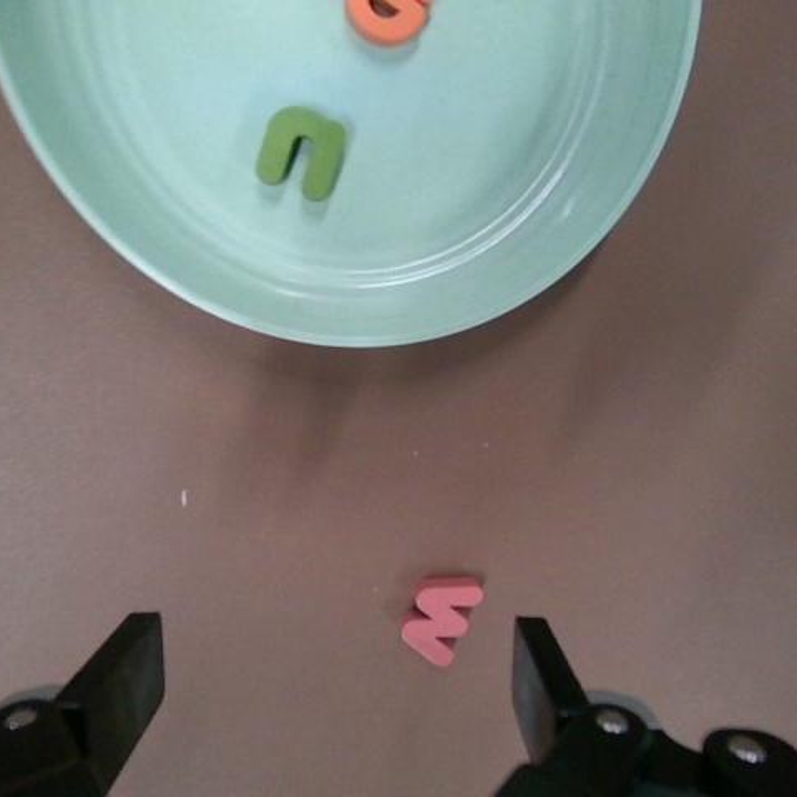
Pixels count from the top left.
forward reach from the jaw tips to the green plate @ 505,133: 2.3 in
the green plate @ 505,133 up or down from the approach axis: up
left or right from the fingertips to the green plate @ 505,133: right
